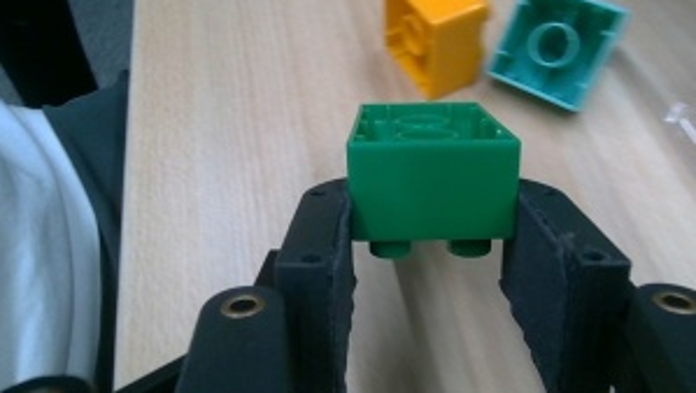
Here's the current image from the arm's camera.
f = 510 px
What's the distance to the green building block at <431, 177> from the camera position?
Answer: About 3.5 inches from the camera.
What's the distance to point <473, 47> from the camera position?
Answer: About 6.1 inches from the camera.
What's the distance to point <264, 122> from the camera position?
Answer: About 6.6 inches from the camera.
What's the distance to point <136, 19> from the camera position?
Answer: About 8.0 inches from the camera.
